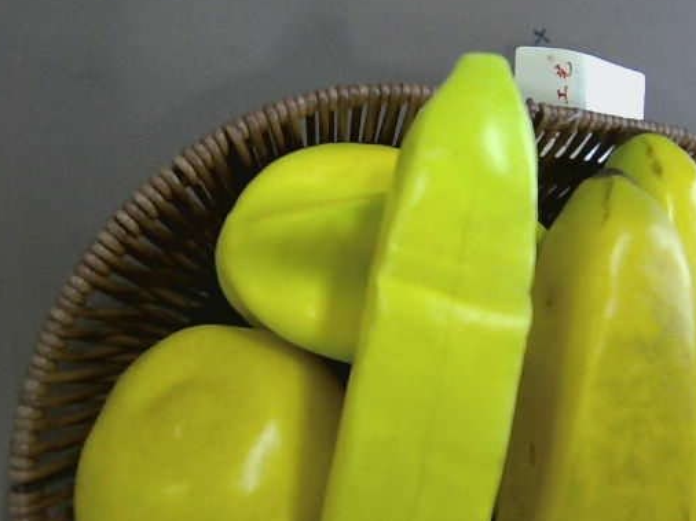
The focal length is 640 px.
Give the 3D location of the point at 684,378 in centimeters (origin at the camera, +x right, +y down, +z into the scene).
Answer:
(7.8, 2.7, 14.8)

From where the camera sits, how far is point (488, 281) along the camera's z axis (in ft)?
0.42

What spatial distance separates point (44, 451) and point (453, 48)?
0.20m

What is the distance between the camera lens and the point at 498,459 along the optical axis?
0.13m

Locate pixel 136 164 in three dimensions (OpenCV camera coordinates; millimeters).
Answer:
(-70, -32, 209)

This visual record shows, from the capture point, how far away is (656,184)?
17.2cm

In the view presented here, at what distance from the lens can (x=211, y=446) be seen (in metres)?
0.15

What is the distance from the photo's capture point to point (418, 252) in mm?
127

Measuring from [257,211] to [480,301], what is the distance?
71 mm

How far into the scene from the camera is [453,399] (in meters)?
0.13

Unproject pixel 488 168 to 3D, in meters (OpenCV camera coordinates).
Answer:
(0.029, -0.019, 0.129)

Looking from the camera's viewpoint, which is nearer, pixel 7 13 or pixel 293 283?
pixel 293 283

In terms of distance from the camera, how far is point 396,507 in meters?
0.13

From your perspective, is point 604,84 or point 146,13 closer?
point 146,13

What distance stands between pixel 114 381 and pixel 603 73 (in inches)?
8.67

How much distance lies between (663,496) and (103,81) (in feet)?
0.65

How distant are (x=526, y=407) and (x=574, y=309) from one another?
0.081 feet

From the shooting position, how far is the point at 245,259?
0.17 m

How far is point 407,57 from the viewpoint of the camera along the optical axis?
0.24 meters

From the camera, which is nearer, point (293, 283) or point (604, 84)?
point (293, 283)

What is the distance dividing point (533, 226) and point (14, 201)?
0.516 ft

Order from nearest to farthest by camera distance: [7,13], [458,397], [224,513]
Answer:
[458,397], [224,513], [7,13]

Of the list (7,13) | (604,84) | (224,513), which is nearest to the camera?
(224,513)
